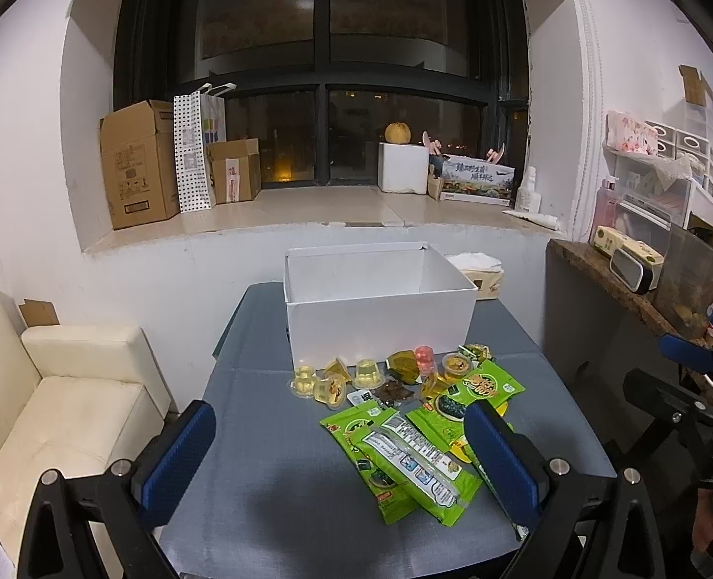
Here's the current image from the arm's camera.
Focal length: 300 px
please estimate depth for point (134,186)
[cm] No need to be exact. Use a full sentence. From where the picture was taken, point (134,186) is about 70 centimetres away.
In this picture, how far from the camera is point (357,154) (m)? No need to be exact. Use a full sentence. Point (357,154) is at a depth of 1.14 metres.
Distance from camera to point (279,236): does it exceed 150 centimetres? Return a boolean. false
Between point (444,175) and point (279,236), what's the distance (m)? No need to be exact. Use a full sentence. Going straight from point (444,175) to point (279,236) covers 0.61 metres.
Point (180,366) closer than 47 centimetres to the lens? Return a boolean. false
